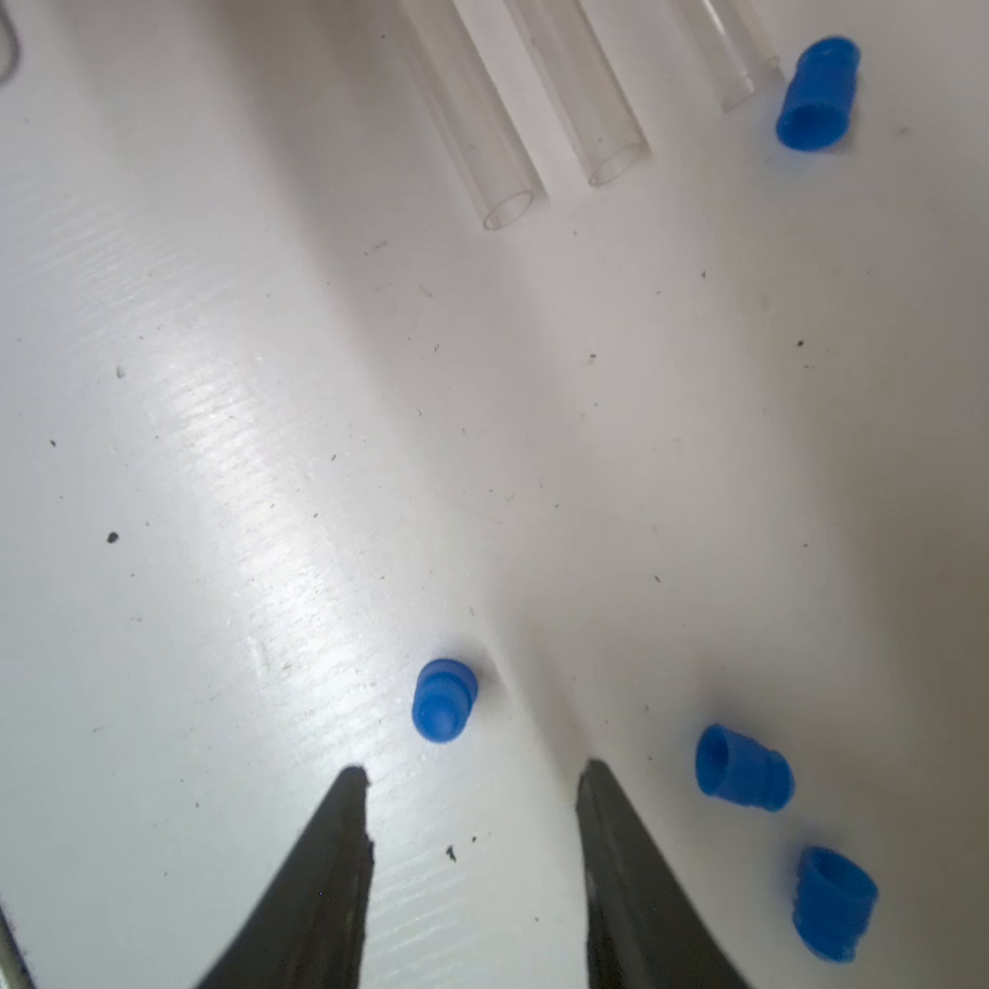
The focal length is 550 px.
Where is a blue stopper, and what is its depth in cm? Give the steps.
Pixel: (813, 121)
Endpoints: (790, 84), (852, 103)
Size in pixels = sqrt((852 - 790)^2 + (103 - 84)^2) = 65 px
Real size ≈ 1.5 cm
Distance = focal length * real size / size in pixels = 550 * 1.5 / 65 = 12.7 cm
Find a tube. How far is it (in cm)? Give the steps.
Pixel: (494, 166)
Endpoints: (436, 120), (496, 92)
Size in pixels = sqrt((496 - 436)^2 + (120 - 92)^2) = 66 px
Real size ≈ 1.8 cm
Distance = focal length * real size / size in pixels = 550 * 1.8 / 66 = 15.0 cm
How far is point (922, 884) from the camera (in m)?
0.148
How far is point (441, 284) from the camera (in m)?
0.154
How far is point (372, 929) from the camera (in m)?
0.157
